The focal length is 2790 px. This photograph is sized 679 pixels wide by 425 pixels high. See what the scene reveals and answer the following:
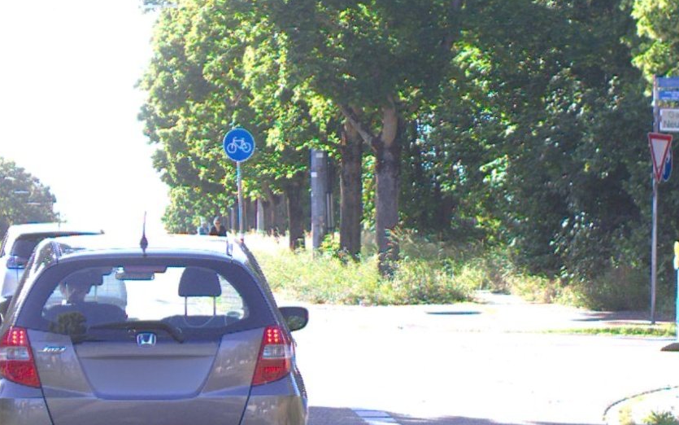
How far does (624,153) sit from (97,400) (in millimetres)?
32441

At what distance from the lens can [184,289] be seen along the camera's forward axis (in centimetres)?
1341

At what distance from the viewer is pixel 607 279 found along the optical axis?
167ft

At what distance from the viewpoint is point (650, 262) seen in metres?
48.7

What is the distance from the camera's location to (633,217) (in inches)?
1999

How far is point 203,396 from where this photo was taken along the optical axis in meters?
13.3

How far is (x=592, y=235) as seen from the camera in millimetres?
53088

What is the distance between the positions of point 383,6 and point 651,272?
668 centimetres

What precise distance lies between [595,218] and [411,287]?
5.59 metres

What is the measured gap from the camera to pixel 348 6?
163 feet

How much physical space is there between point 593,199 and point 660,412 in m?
27.1

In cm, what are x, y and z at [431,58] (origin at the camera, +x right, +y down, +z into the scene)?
(166, -277, 5062)

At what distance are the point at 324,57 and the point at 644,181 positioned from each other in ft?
21.5

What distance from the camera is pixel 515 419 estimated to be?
23.3m

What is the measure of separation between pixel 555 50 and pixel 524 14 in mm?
10640

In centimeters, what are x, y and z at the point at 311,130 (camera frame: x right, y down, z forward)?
(-61, -183, 6273)

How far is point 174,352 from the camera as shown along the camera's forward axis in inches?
522

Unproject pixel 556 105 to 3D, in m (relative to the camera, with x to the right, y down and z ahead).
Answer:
(4.68, -2.30, 60.47)
